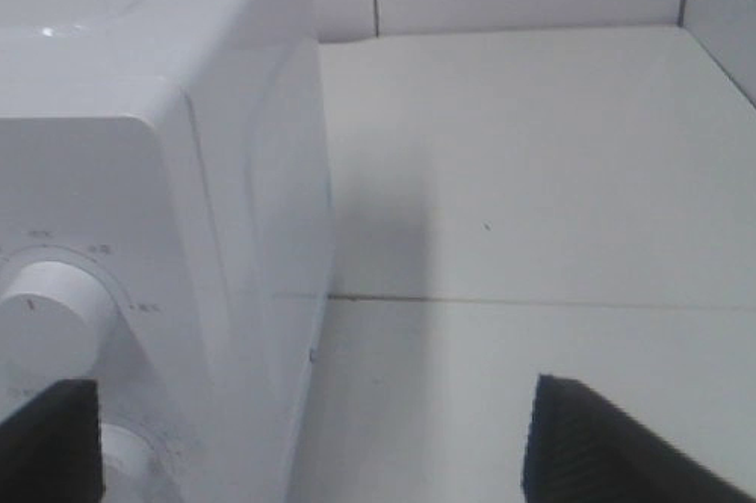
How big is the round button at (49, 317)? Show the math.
True span ≈ 3.6 cm
Endpoints: (1, 293), (104, 345)
Apparent span = √((104 − 1)² + (345 − 293)²) = 115 px
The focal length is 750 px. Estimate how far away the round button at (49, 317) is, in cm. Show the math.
Distance from the camera = focal length × true span ÷ apparent span = 750 × 3.6 ÷ 115 = 23.5 cm
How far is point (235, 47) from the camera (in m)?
0.298
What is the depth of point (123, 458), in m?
0.285
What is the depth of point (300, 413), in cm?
45.2
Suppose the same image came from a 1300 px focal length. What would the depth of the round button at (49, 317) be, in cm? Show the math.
Distance from the camera = focal length × true span ÷ apparent span = 1300 × 3.6 ÷ 115 = 40.7 cm
